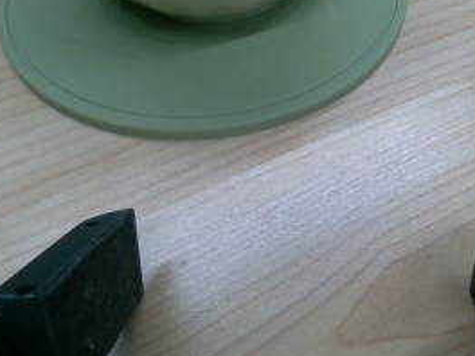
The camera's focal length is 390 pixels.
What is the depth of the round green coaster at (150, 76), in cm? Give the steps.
True size ≈ 12.7 cm
Edges: (11, 64), (378, 64)
Size in pixels = 378 − 11 = 367 px
Distance from the camera = focal length × true size / size in pixels = 390 × 12.7 / 367 = 13.5 cm
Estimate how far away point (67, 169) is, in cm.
11.8
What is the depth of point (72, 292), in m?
0.064
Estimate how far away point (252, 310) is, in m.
0.098
